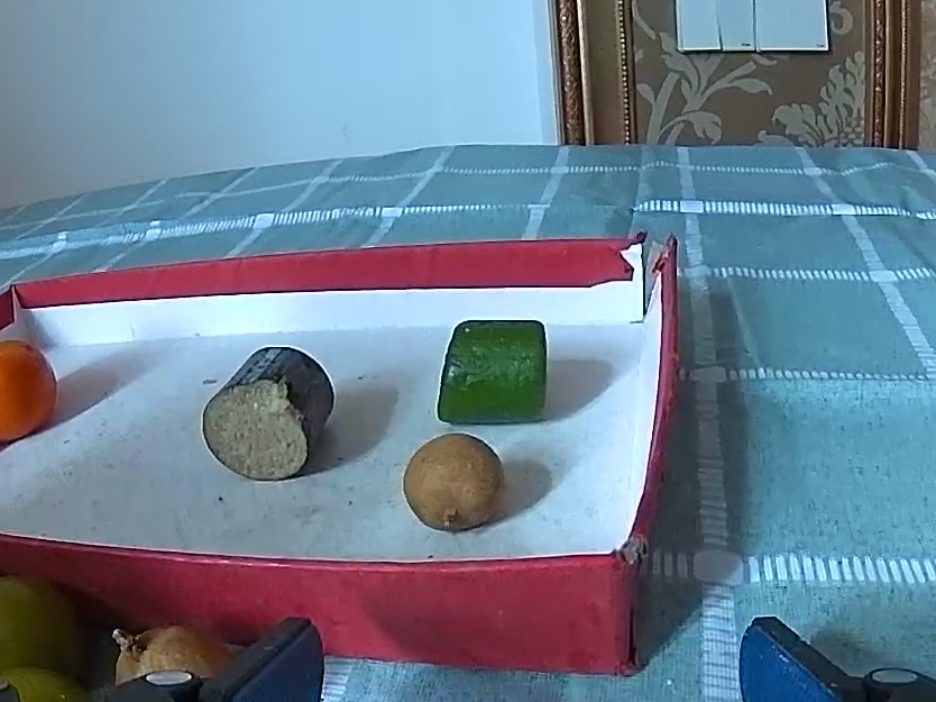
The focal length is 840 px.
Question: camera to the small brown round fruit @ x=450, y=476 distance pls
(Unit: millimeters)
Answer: 218

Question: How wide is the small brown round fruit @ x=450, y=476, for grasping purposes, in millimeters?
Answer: 26

